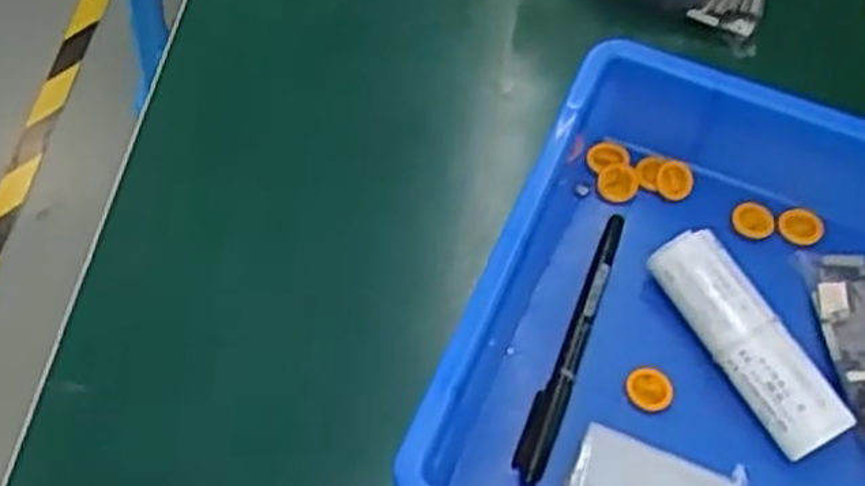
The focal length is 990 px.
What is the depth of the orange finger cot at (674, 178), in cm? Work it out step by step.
Endpoints: (674, 159), (674, 201)
True span ≈ 2.1 cm
Span in the image = 201 - 159 = 42 px
Distance from the camera = focal length × true span / span in the image = 990 × 2.1 / 42 = 49.5 cm
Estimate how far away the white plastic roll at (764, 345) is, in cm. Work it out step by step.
Endpoints: (672, 240), (826, 444)
True span ≈ 11.3 cm
Span in the image = √((826 - 672)² + (444 - 240)²) = 256 px
Distance from the camera = focal length × true span / span in the image = 990 × 11.3 / 256 = 43.7 cm
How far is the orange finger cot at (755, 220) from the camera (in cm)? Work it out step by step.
Endpoints: (730, 220), (774, 220)
True span ≈ 2.2 cm
Span in the image = 774 - 730 = 44 px
Distance from the camera = focal length × true span / span in the image = 990 × 2.2 / 44 = 49.5 cm
